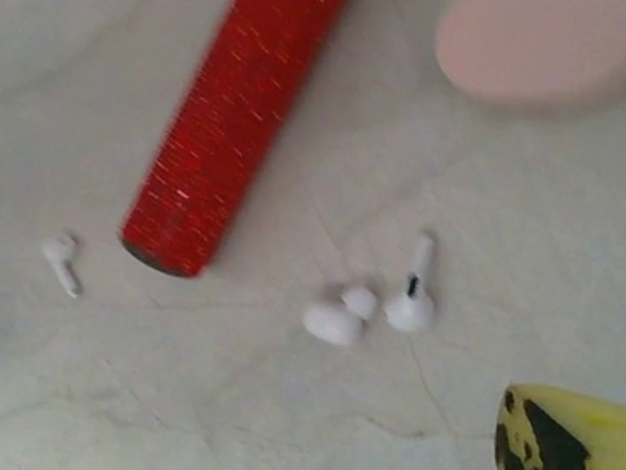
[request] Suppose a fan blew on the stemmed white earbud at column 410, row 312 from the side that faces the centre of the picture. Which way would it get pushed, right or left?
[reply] right
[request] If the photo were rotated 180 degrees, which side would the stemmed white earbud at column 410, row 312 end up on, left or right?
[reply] left
